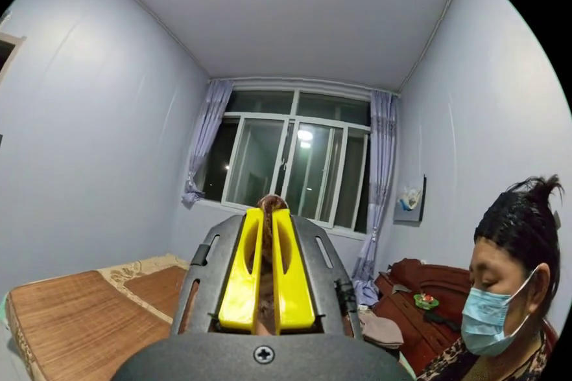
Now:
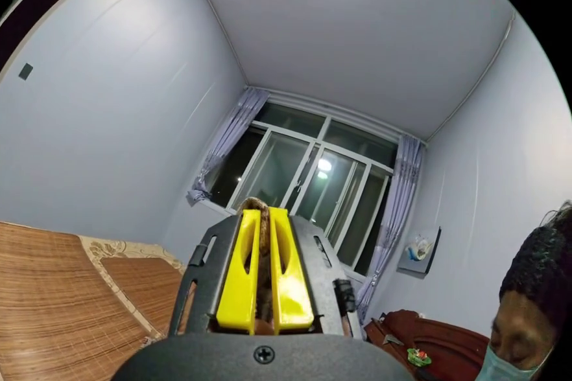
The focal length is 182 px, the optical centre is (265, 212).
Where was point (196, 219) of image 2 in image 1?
[195, 219]
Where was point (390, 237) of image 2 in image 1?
[381, 193]
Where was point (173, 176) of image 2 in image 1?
[164, 187]
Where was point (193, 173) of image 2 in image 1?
[181, 178]
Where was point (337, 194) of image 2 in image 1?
[322, 162]
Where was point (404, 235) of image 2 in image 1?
[394, 188]
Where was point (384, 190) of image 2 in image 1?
[366, 149]
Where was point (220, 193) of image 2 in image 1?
[211, 186]
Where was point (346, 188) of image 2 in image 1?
[329, 155]
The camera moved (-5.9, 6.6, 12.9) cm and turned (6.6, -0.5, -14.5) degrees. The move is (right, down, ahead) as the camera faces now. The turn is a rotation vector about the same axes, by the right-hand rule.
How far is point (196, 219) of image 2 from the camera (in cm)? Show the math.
In image 1: (195, 219)
Lens distortion: small
Without the rotation = (195, 219) rotated by (-6.6, 0.5, 14.5) degrees = (194, 222)
Disparity in y = 222 − 219 = 3 px, too small to triangulate
Depth by eye ≈ 282.6 cm
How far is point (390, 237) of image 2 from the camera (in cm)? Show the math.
In image 1: (381, 193)
Lens distortion: too large to triangulate
Depth by eye ≈ 213.7 cm
